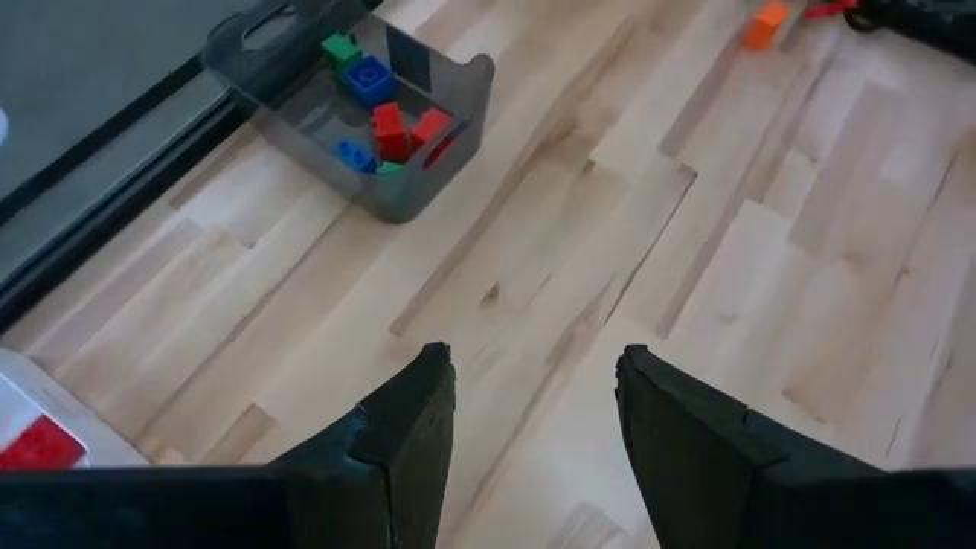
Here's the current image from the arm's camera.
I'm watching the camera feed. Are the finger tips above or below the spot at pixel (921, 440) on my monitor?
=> above
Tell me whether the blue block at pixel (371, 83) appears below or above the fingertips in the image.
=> above
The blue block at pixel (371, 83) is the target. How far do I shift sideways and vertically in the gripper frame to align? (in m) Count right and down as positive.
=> (-0.117, -0.070)
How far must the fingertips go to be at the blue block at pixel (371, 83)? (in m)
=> 0.391
